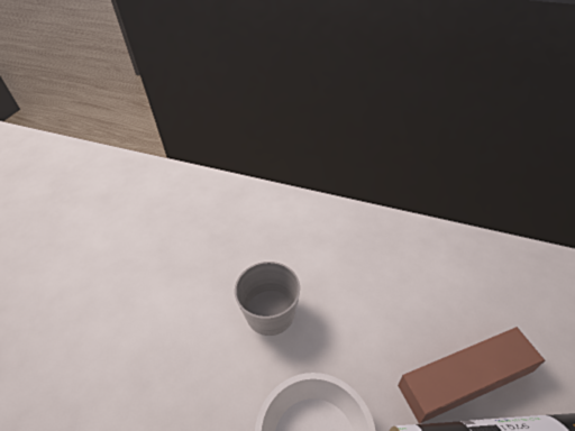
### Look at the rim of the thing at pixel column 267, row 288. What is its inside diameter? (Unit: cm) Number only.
5.0

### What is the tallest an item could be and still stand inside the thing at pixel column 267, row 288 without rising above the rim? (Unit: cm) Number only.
3.6

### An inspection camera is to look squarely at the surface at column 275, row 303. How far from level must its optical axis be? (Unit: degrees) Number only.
90

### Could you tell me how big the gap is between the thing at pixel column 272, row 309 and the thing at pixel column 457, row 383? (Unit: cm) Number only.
9.3

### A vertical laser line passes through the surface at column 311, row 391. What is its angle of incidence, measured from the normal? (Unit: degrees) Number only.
64

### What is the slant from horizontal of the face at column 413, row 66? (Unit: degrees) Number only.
90

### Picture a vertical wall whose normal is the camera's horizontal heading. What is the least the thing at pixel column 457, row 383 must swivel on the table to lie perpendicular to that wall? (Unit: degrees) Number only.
71

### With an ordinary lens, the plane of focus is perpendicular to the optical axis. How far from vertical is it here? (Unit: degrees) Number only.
47

